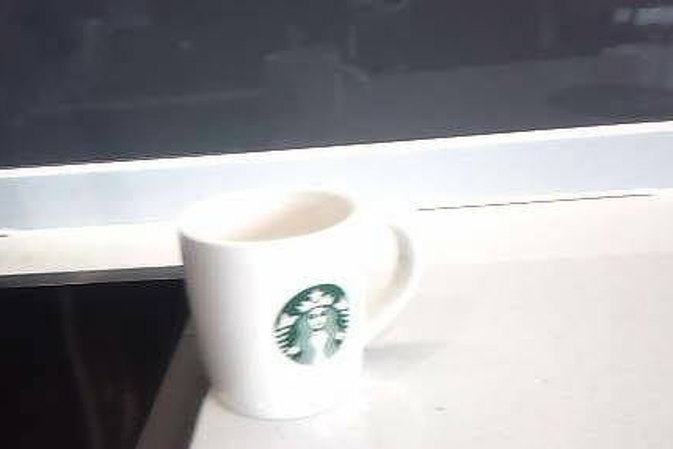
Prompt: Is a finger opening of 8 centimetres too small for the white ceramic mug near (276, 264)? Return a boolean.
Response: true

Prompt: Horizontally in the photo, is the path from the white handle to the white ceramic mug to the right or to the left?
Response: left

